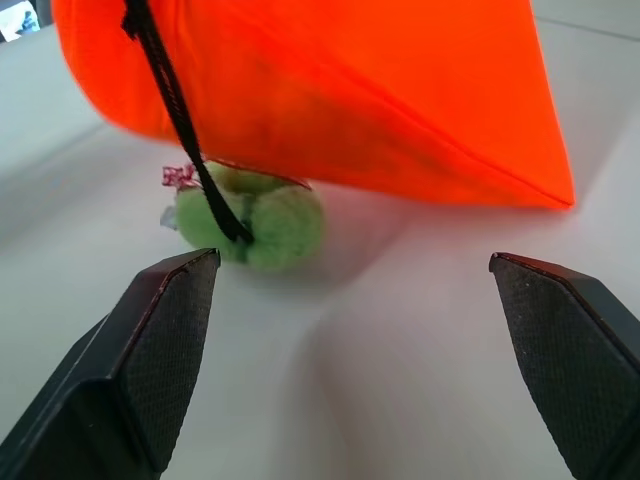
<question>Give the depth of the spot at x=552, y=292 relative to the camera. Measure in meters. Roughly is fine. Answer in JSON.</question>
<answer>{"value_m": 0.08}</answer>
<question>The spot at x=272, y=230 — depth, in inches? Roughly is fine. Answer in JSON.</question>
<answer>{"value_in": 5}</answer>
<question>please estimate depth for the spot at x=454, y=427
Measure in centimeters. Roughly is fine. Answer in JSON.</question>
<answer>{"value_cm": 9}</answer>
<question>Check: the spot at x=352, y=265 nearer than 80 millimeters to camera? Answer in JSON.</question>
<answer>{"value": false}</answer>
